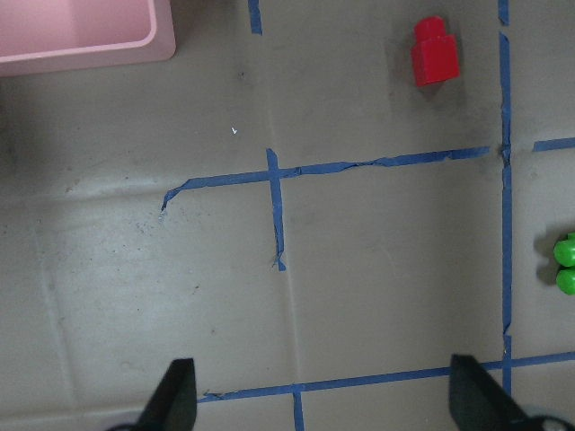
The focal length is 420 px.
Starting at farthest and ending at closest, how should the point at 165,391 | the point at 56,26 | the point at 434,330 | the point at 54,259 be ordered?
the point at 434,330, the point at 54,259, the point at 56,26, the point at 165,391

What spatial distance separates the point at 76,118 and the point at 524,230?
46.9cm

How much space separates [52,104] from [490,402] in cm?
43.5

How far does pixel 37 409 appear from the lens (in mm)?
463

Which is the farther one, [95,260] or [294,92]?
[95,260]

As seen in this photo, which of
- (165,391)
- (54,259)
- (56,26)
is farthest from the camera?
(54,259)

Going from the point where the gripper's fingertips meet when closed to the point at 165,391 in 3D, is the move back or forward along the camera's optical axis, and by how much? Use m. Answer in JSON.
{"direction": "back", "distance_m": 0.038}

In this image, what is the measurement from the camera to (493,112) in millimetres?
417

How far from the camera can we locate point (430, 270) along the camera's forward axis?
0.446 metres

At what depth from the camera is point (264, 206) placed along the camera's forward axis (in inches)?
16.83

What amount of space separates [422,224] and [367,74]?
163mm

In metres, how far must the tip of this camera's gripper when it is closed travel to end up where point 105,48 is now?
0.266

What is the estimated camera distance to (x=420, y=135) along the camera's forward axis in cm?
41.9

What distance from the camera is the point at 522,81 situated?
41.2 cm

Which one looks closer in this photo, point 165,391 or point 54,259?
point 165,391

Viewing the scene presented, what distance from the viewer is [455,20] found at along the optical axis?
39.9cm

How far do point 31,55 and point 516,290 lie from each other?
498 mm

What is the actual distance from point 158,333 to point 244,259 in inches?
4.91

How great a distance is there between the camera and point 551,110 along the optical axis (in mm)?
418

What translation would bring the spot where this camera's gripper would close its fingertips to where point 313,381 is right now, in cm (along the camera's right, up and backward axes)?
(1.5, -12.7, -30.6)

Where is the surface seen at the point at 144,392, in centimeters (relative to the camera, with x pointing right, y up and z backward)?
(-16.1, -19.7, -46.3)

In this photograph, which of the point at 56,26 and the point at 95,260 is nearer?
the point at 56,26

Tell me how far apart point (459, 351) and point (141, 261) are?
36.0 cm

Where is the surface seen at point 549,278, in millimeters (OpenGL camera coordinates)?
(282, -69, -452)

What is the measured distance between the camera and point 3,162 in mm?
412

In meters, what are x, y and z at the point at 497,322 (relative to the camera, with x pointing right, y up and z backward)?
(0.229, -0.118, -0.459)

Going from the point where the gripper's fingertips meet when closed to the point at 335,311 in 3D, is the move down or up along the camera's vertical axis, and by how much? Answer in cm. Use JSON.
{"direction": "down", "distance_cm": 4.6}
